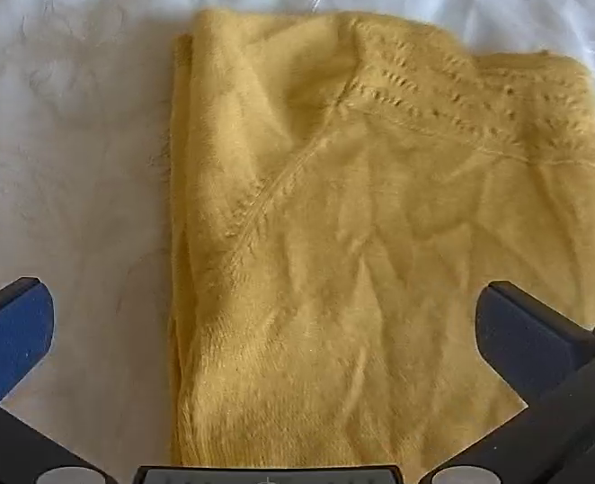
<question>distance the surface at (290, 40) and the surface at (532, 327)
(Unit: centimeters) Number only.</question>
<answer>22.8</answer>
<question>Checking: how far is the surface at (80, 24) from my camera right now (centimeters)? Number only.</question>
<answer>31.1</answer>
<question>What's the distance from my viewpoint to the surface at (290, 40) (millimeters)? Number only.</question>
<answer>307</answer>
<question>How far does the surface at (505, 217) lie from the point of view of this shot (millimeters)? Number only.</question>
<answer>273</answer>
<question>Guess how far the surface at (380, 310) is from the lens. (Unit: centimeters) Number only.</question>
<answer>25.5</answer>
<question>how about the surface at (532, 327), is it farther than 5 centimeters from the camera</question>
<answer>yes</answer>
